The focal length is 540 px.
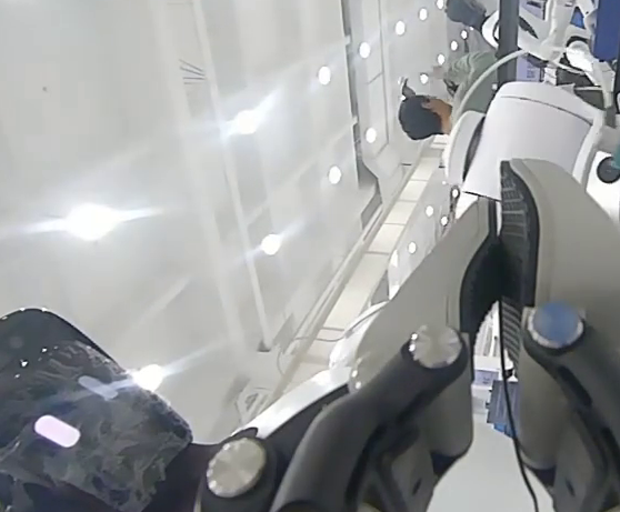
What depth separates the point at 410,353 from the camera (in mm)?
86

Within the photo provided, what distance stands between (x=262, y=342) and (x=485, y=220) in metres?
5.827

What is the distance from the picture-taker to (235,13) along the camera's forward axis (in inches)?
196.44

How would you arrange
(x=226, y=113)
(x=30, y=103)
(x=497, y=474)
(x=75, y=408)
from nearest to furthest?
(x=497, y=474)
(x=75, y=408)
(x=30, y=103)
(x=226, y=113)

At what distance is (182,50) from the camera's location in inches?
182.35

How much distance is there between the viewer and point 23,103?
3793 mm

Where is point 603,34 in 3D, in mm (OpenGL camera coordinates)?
(977, 752, -1564)

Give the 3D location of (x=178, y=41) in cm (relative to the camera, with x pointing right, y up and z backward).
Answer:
(-103.6, 172.5, -456.7)

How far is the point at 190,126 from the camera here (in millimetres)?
4826

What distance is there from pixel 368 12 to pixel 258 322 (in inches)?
156.73

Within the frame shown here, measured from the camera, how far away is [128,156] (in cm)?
443.1

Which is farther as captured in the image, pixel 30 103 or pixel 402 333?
pixel 30 103

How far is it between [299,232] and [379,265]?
4.138ft

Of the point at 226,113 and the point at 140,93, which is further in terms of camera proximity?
the point at 226,113

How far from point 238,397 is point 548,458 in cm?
576.7

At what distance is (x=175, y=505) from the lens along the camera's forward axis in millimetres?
560

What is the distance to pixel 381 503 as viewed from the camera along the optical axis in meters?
0.080

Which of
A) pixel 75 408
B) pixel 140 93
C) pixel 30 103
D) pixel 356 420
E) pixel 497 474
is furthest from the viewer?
pixel 140 93

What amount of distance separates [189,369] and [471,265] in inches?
205.76

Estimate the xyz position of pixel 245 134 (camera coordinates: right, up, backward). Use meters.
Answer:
(-0.582, 1.158, -5.353)

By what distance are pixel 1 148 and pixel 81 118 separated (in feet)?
1.787

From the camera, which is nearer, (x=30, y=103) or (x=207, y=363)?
(x=30, y=103)

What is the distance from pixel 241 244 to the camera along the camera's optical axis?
5.490 metres
